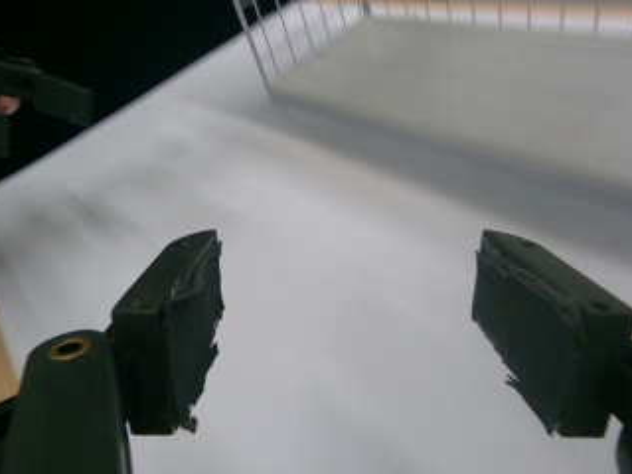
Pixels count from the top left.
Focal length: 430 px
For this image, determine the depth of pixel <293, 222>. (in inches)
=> That's 11.5 inches.
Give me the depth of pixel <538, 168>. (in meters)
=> It's roughly 0.254 meters from the lens.
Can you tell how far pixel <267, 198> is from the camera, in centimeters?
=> Looks like 31.8 centimeters.
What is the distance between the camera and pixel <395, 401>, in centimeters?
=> It's 19.4 centimeters away.
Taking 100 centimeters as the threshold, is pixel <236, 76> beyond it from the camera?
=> No.
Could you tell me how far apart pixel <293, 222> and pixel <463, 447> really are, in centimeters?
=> About 17.0 centimeters apart.
